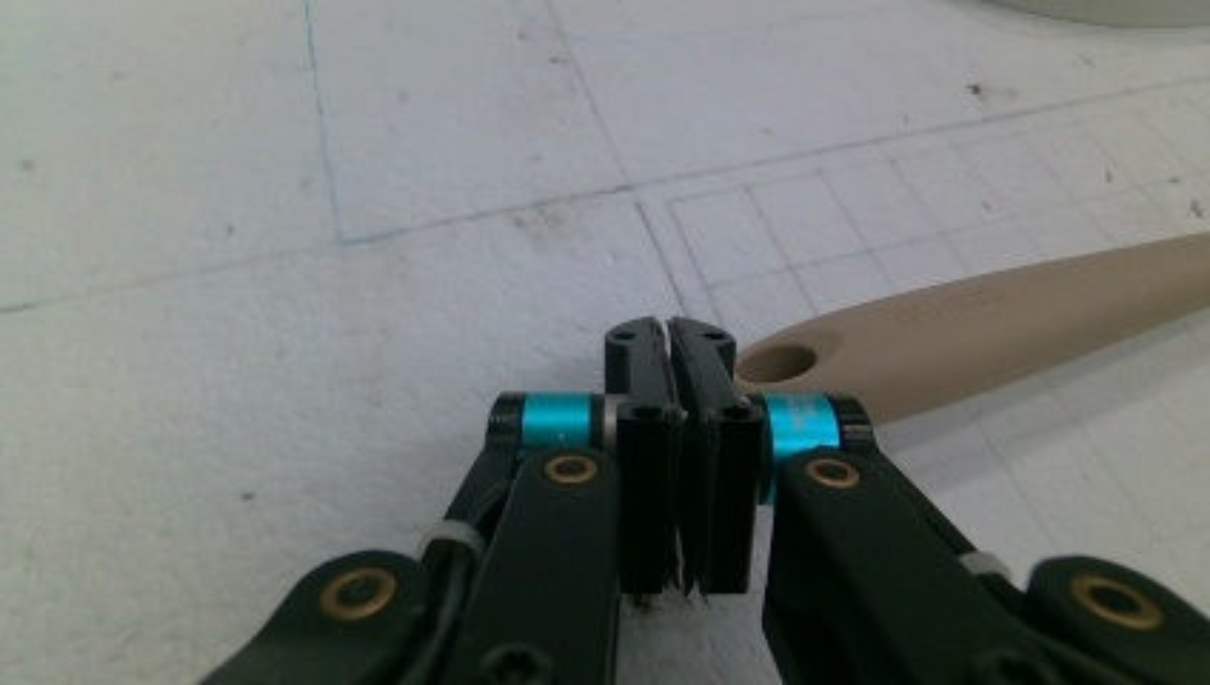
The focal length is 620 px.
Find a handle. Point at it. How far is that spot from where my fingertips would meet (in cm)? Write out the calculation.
Where the fingertips would meet: pixel (658, 383), depth ≈ 11.4 cm
Handle: pixel (914, 349), depth ≈ 9.6 cm
Ahead = object depth − fingertip depth = 9.6 − 11.4 = -1.8 cm
Right of the fingertips ≈ 3.8 cm
Down from the fingertips ≈ -0.6 cm
Straight-line distance = √(ahead² + right² + down²) = √((-1.8)² + 3.8² + (-0.6)²) = 4.2 cm
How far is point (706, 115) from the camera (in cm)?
15.8
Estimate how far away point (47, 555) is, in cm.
9.7
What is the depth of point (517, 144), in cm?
14.8
